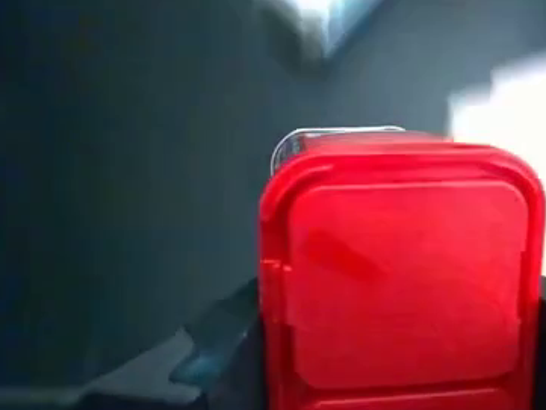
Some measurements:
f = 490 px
depth reading for the lid seen at 401,164: 0.07 metres.
range to the surface at 138,295: 0.27 metres.
lens-to-surface at 384,189 distance: 0.07 metres.
the surface at 173,108 range from camera: 0.29 metres.
measured depth of the surface at 32,17: 0.34 metres.
the surface at 86,136 z-depth: 0.31 metres.
Euclidean the lid seen at 401,164–the surface at 138,295: 0.22 metres.
